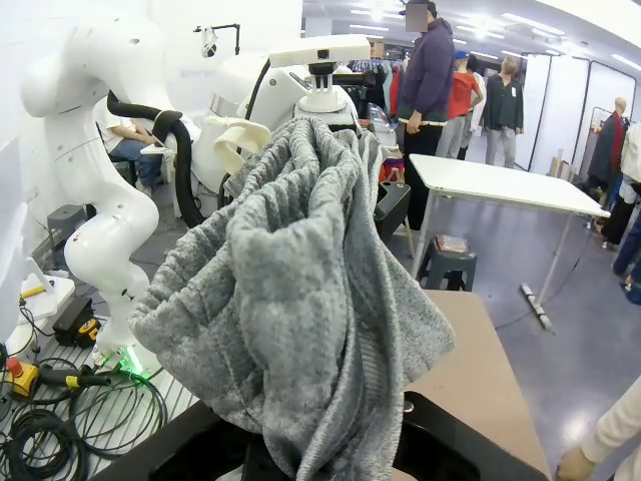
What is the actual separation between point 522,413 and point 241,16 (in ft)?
13.018

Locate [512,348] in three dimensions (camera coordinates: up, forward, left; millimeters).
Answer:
(-560, 1860, -1112)

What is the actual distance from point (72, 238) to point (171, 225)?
2.481 metres

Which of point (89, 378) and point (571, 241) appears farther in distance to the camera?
point (571, 241)

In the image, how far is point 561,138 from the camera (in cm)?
426.2

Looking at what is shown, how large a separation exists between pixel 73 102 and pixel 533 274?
300.2 cm

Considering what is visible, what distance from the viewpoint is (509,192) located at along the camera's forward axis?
1654mm

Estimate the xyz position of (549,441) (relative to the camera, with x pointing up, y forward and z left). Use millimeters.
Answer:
(-888, 1296, -1071)

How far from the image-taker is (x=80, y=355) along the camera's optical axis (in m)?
0.775

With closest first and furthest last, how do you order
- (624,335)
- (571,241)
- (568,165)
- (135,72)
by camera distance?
(135,72) → (624,335) → (571,241) → (568,165)

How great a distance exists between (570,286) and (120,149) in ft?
12.124

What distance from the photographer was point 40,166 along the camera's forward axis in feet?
7.003

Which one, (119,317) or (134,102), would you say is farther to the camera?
(119,317)

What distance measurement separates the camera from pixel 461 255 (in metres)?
1.996

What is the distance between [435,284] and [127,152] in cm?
237.1

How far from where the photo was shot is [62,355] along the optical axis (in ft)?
2.501

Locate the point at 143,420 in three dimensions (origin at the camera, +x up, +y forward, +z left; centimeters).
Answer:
(-35.7, 65.0, 37.3)

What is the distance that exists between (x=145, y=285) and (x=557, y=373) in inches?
80.57

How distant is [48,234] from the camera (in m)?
2.259

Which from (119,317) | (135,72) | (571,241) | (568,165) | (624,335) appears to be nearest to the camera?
(135,72)

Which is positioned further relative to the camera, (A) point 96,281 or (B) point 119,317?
(B) point 119,317

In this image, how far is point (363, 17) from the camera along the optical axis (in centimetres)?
536.7

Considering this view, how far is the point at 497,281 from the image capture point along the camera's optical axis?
8.124 ft
